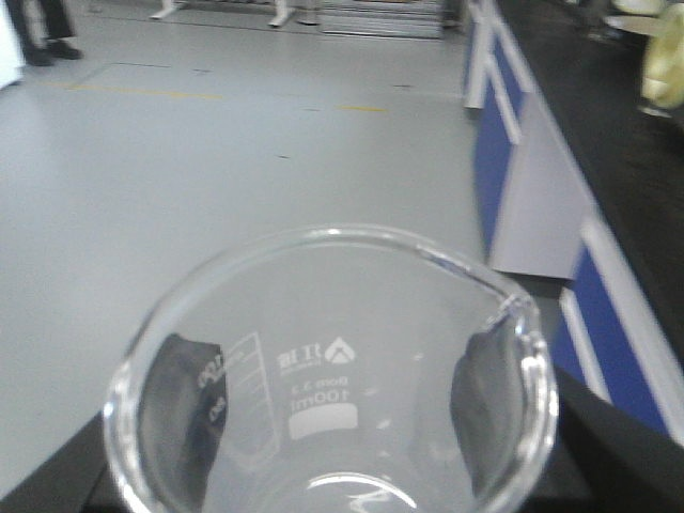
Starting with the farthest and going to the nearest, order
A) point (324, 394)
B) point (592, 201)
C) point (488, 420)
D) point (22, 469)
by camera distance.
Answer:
point (22, 469) > point (592, 201) > point (324, 394) > point (488, 420)

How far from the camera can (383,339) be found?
0.375 ft

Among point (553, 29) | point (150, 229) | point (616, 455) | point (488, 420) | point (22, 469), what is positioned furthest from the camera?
point (150, 229)

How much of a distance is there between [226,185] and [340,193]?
0.49 m

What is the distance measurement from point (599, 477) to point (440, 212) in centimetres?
209.3

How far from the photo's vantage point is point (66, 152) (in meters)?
2.46

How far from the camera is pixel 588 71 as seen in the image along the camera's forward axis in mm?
1204

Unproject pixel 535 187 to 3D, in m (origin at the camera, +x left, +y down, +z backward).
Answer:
(-0.550, -0.147, -1.503)

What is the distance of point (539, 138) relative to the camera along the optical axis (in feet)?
4.66

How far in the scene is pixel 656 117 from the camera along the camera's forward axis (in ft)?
3.19

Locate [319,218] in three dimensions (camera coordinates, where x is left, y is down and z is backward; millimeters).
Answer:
(88, -81, -2058)

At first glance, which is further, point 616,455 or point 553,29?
point 553,29

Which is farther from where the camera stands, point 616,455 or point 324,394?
point 324,394

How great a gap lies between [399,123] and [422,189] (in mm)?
718

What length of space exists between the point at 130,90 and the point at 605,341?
3077mm

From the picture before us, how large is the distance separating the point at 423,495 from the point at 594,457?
46mm

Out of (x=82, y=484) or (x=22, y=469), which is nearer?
(x=82, y=484)

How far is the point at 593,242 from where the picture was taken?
783mm

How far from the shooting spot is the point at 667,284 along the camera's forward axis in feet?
1.91

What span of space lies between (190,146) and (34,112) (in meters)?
0.97

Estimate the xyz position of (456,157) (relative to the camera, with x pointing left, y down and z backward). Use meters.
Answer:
(-0.555, -0.394, -2.548)

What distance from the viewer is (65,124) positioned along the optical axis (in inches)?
106.91

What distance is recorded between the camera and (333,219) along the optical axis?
204.1 centimetres
